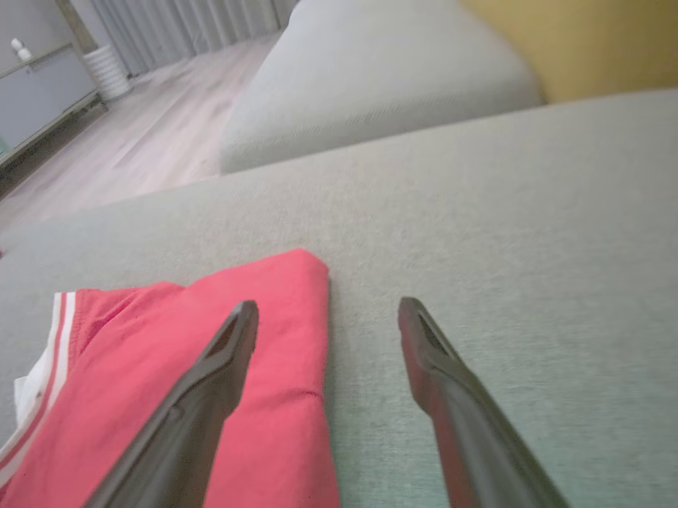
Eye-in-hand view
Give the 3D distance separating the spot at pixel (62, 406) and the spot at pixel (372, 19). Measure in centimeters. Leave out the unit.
99.1
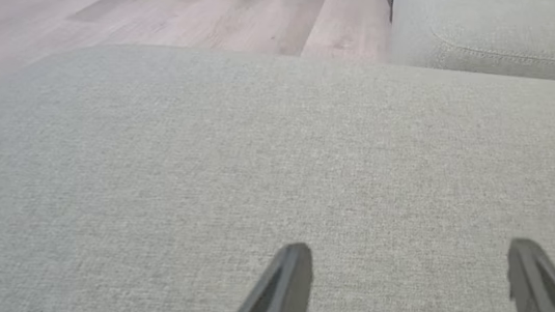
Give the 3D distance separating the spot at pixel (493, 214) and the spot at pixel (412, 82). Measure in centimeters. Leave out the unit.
19.6
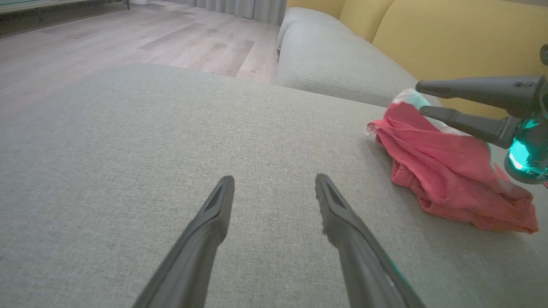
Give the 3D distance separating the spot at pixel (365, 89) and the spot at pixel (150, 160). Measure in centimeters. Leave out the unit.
63.7
